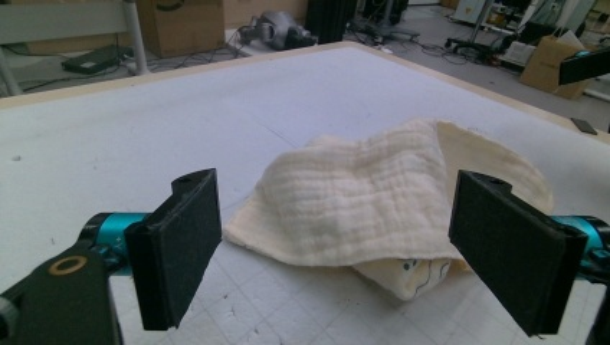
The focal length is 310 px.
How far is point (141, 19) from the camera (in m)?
2.063
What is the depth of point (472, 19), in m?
3.929
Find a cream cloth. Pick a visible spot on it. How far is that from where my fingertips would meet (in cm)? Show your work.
Where the fingertips would meet: pixel (333, 190), depth ~ 11.2 cm
Cream cloth: pixel (350, 200), depth ~ 17.8 cm
Forward = object depth - fingertip depth = 17.8 - 11.2 = 6.6 cm
Right of the fingertips ~ 1.6 cm
Down from the fingertips ~ 1.0 cm
Straight-line distance = sqrt(forward**2 + right**2 + down**2) = sqrt(6.6**2 + 1.6**2 + 1.0**2) = 6.9 cm
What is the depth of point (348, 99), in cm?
39.0
